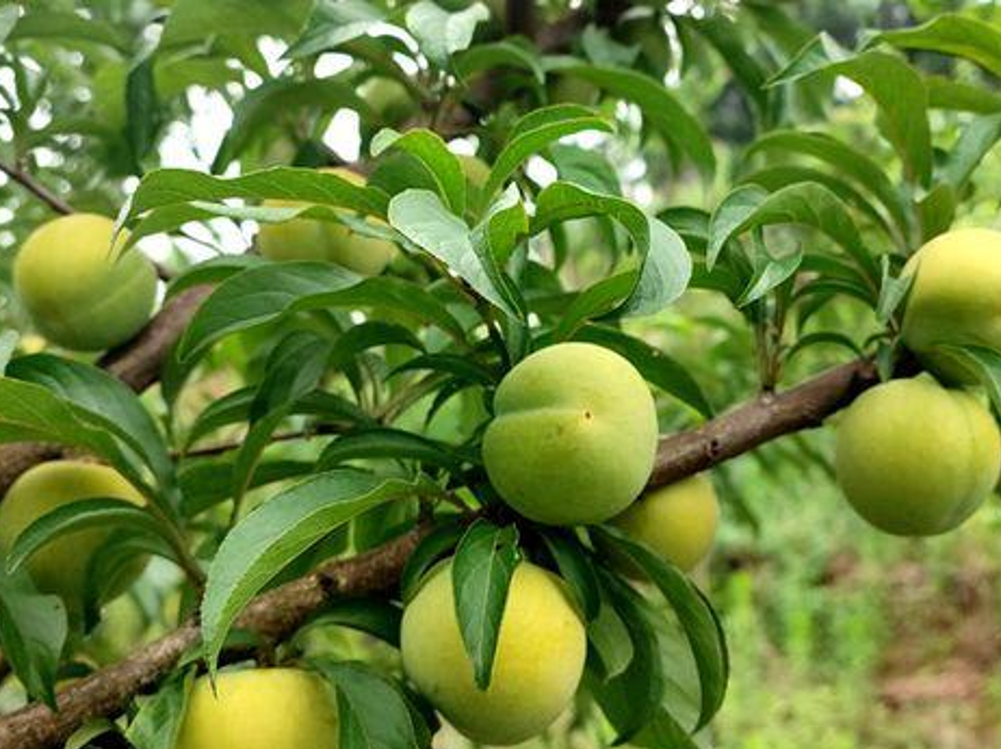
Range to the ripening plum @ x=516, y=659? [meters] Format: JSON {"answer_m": 0.480}
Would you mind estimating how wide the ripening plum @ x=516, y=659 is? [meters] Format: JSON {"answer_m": 0.047}
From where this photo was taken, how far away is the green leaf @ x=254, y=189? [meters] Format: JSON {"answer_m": 0.452}
